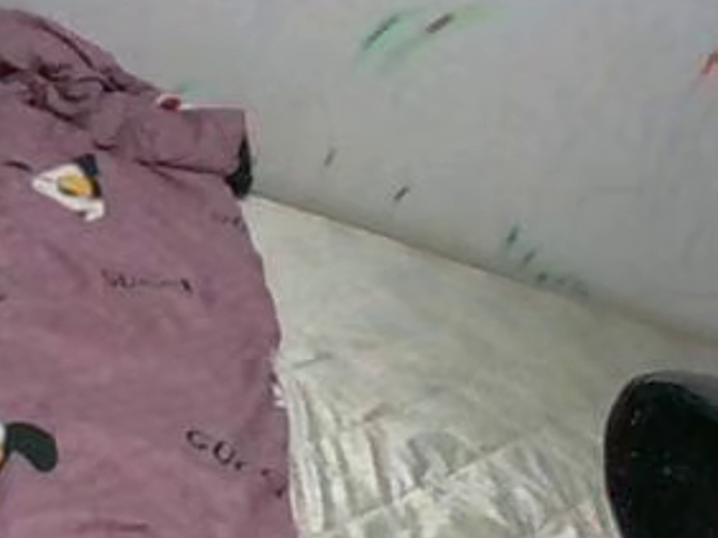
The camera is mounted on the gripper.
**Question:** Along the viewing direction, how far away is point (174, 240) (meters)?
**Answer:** 1.069 m.

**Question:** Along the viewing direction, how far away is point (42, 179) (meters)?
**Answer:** 1.046 m.

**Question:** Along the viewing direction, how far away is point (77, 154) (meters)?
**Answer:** 1.129 m.

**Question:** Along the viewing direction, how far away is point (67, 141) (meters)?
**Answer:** 1.154 m.

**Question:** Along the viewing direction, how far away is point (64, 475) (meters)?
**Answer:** 0.683 m.

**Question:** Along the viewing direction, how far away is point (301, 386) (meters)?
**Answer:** 0.985 m.

